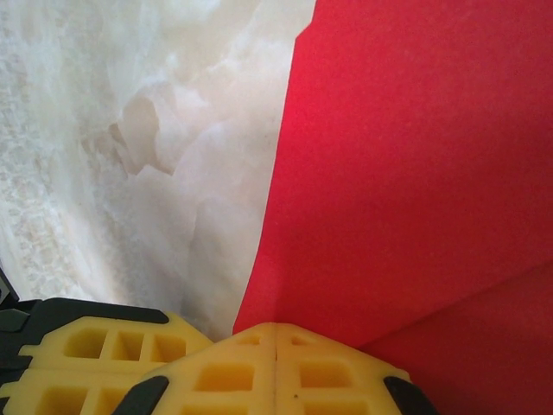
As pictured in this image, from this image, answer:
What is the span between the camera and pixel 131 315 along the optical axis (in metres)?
0.11

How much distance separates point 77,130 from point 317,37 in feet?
0.46

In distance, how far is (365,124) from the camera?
0.06 metres

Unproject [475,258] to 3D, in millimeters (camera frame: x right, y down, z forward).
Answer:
(33, 8, 55)

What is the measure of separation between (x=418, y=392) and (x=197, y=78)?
0.287 ft

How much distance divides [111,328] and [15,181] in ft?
0.86

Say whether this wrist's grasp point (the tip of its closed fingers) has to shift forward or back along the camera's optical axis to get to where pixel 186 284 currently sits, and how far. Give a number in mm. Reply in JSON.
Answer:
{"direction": "forward", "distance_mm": 30}

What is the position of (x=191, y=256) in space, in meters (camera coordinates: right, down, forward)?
(-0.029, 0.015, 0.116)

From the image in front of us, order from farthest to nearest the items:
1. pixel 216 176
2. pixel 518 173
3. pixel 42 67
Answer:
pixel 42 67, pixel 216 176, pixel 518 173

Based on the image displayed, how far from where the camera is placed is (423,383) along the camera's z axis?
2.67 inches

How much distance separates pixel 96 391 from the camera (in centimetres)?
8.4

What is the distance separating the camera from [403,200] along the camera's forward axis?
0.200ft

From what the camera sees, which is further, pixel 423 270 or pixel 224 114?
pixel 224 114

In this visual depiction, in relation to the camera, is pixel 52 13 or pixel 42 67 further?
pixel 42 67

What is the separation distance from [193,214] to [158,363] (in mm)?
45

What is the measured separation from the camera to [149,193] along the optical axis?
0.13m

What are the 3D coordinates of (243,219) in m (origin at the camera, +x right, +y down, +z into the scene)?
(-0.009, 0.002, 0.092)

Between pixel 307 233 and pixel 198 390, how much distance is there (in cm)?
3.9

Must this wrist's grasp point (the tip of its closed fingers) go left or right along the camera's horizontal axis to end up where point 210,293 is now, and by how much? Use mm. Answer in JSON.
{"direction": "left", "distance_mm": 23}

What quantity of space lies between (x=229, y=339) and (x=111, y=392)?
3.5cm

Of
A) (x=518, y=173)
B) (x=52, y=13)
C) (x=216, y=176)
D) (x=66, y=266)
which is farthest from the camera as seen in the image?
(x=66, y=266)

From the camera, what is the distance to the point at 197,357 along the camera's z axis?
71 millimetres

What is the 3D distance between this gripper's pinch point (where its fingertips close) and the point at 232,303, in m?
0.02

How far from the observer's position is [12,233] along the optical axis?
368 mm

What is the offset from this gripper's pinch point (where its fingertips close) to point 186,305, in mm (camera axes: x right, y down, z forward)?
(-35, 0, 34)

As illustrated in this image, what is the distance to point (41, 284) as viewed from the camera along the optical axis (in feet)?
1.06

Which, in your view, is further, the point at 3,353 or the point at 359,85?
the point at 3,353
